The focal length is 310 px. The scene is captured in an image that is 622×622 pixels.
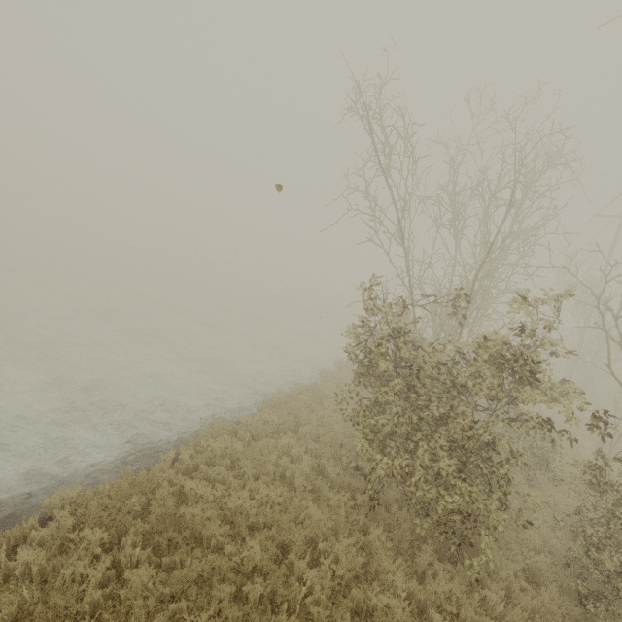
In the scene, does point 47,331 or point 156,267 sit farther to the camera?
point 156,267

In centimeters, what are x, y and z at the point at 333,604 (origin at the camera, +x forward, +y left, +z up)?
(550, -40, -518)

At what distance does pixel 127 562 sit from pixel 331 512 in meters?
4.01

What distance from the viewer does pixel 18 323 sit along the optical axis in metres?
16.9

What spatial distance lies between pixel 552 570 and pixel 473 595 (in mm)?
2546

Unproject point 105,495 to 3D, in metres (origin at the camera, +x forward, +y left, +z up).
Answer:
(6.60, 4.36, -3.91)

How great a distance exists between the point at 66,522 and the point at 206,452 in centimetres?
289

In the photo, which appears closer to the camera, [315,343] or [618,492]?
[618,492]

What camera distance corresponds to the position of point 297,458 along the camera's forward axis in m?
8.83

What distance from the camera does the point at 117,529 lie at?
18.9 ft

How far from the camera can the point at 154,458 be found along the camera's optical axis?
8266 mm

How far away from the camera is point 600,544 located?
19.8ft

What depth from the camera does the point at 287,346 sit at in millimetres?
21531

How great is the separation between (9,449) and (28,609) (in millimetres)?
4919

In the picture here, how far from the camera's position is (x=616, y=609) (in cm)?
544

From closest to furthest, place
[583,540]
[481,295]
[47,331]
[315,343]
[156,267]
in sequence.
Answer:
[583,540] → [481,295] → [47,331] → [315,343] → [156,267]

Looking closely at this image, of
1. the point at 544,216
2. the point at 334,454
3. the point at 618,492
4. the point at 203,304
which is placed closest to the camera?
the point at 618,492

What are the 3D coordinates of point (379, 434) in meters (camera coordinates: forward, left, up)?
(7.14, -1.57, -2.84)

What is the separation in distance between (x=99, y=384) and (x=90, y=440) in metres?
4.20

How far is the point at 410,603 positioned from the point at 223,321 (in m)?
22.1

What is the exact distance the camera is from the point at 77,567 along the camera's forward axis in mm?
4930

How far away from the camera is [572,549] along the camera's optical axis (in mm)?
6285

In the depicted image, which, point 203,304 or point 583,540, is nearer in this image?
point 583,540
